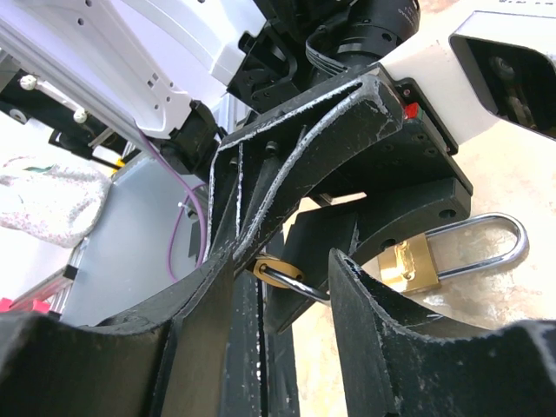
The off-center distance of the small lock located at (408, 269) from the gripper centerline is 105 millimeters right.
